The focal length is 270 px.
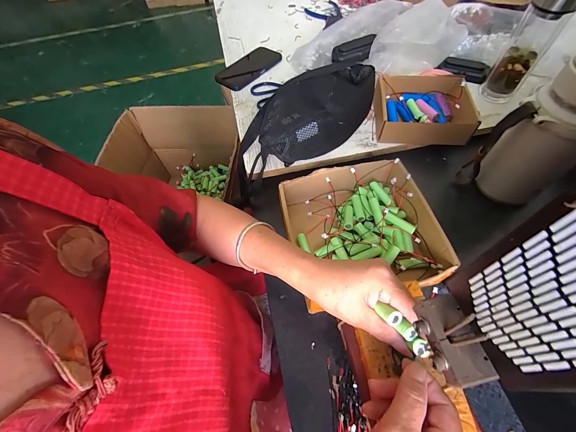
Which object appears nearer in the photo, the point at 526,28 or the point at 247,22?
the point at 526,28

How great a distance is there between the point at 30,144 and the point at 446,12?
70.3cm

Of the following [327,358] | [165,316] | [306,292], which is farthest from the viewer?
[327,358]

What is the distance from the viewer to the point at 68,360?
137mm

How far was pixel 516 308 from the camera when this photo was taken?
13.4 centimetres

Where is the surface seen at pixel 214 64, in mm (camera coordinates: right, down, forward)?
(-628, -1294, 2302)

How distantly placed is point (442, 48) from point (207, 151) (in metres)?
0.634

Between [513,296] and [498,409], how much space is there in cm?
29.7

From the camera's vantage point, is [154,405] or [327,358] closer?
[154,405]

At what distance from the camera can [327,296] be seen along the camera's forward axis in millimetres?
251

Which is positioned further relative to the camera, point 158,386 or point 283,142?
point 283,142

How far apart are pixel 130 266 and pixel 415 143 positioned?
19.82 inches

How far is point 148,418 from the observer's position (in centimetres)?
18.0

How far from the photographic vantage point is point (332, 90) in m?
0.477

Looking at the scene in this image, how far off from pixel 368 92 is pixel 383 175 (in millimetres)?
166

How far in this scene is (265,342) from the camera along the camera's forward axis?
0.419 metres

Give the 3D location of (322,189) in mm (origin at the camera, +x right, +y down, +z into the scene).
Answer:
(59, -45, 468)

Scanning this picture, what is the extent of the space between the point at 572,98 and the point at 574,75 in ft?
0.085

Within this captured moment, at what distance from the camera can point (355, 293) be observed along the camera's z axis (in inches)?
9.57

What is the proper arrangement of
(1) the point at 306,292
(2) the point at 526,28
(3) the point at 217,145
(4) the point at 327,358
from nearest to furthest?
(1) the point at 306,292
(4) the point at 327,358
(2) the point at 526,28
(3) the point at 217,145

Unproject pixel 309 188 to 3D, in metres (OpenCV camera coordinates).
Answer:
(0.038, -0.047, 0.464)

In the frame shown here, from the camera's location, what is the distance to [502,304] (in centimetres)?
14.2

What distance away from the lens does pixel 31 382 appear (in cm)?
13.7
